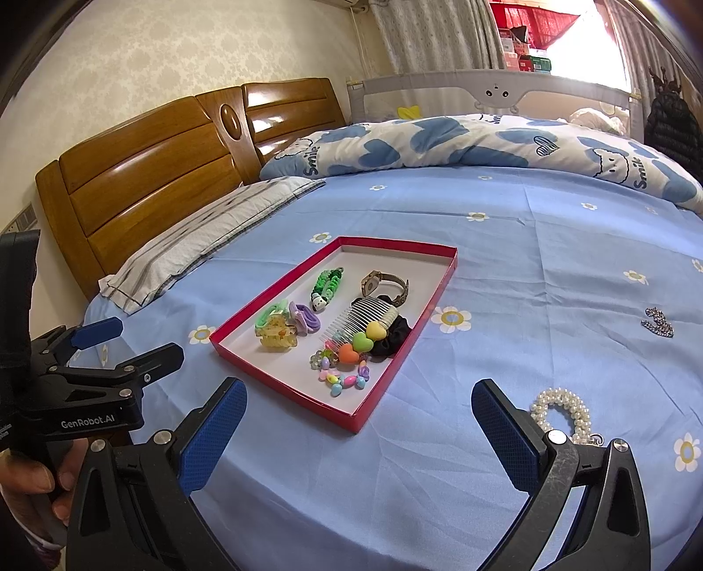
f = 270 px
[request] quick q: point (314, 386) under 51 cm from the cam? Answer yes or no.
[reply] yes
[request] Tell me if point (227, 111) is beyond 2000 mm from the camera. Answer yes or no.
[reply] no
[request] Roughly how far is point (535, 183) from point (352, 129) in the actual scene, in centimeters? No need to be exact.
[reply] 76 cm
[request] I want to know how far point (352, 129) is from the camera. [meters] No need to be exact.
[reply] That's 0.98 m.
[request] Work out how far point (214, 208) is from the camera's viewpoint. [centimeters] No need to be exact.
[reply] Around 81 cm.
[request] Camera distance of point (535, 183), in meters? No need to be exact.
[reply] Maybe 0.60 m.
